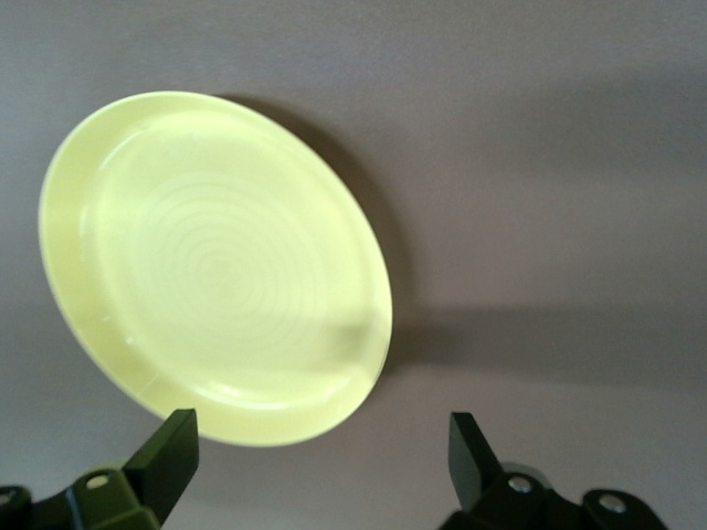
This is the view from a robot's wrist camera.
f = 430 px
Is the plate seen at (215, 266) small enough across to fit a 30 cm opening? yes
